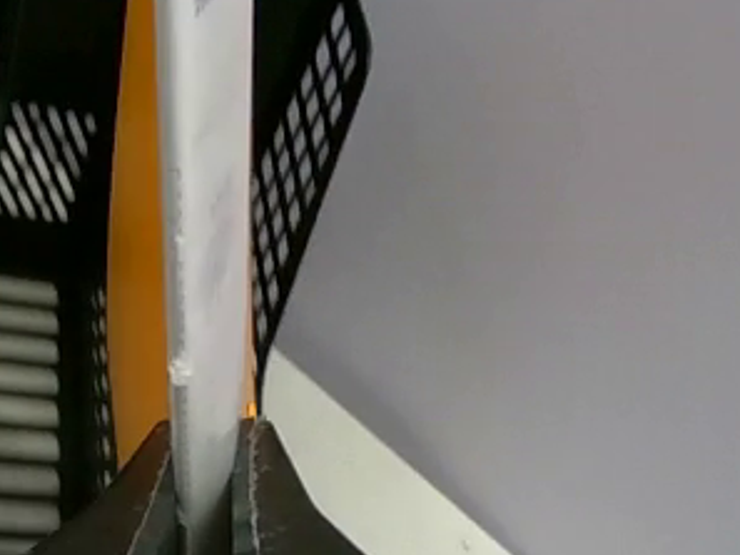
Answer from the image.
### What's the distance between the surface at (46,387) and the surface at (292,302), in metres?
I get 0.184 m.

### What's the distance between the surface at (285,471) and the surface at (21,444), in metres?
I get 0.479 m.

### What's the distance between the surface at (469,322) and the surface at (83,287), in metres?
I get 0.256 m.

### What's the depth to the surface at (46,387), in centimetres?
Depth: 58.4 cm.

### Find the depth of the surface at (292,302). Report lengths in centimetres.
Its depth is about 68.6 cm.

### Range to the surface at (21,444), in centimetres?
That's 55.0 cm.

